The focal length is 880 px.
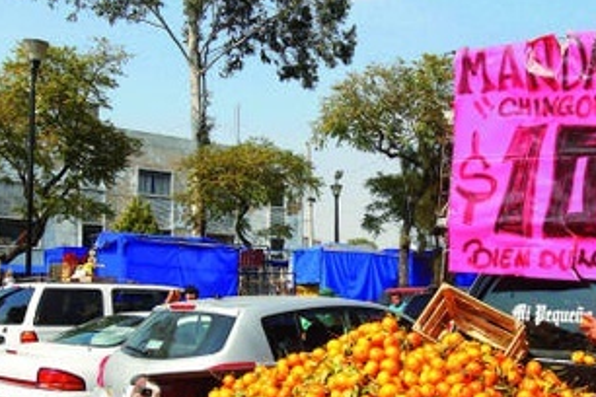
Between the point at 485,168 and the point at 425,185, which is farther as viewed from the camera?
the point at 425,185

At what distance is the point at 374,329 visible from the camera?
190 inches

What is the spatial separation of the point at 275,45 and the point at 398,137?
19.9 ft

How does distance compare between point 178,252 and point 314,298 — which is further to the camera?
point 178,252

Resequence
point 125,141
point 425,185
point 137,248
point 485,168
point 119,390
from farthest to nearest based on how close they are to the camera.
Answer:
point 425,185 > point 125,141 > point 137,248 > point 119,390 > point 485,168

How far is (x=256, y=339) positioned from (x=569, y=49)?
4125 mm

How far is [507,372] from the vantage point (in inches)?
166

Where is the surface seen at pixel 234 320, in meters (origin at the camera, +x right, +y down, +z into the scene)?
(-0.58, 1.13, 8.14)

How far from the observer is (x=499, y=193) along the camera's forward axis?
5244mm

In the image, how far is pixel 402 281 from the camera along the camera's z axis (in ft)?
113

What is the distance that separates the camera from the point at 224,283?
86.8 feet

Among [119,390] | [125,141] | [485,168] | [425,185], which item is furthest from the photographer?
[425,185]

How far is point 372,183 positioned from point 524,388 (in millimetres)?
37931

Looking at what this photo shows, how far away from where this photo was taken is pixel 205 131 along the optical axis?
3080 cm

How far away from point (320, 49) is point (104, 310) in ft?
65.1

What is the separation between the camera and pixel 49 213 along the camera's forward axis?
28103 millimetres

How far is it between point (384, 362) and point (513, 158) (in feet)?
5.27

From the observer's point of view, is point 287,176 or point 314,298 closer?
point 314,298

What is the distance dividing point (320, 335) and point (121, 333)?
297 centimetres

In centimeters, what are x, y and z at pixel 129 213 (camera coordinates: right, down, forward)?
(-720, 71, 3905)

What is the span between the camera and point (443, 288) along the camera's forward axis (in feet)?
16.1

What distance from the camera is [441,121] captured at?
3386cm

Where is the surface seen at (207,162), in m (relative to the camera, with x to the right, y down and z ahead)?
(-3.31, -1.28, 33.62)
